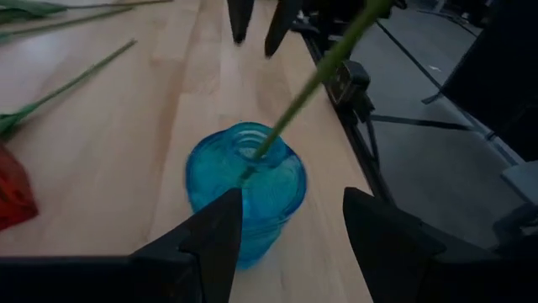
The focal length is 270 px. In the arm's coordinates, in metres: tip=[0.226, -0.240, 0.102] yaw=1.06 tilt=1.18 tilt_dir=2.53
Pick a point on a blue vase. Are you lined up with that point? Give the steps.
Blue vase: pixel (219, 160)
Where the gripper would land, going straight down: (246, 297)
Gap right in the image ~ -0.033 m
Gap up in the image ~ 0.036 m
Image right, in the arm's axes = (cos(yaw), sin(yaw)) = (cos(1.06), sin(1.06)) = (0.489, 0.872)
Image up, in the arm's axes = (-sin(yaw), cos(yaw)) = (-0.872, 0.489)
Move = gap right * image right + gap up * image up = -0.033 * (0.489, 0.872) + 0.036 * (-0.872, 0.489) = (-0.048, -0.011) m
Target = tip + move = (0.226, -0.240) + (-0.048, -0.011) = (0.178, -0.251) m
Length of the move = sqrt((-0.048)**2 + (-0.011)**2) = 0.049 m
Lined up (within 0.02 m)? 0.049 >= 0.02, so no
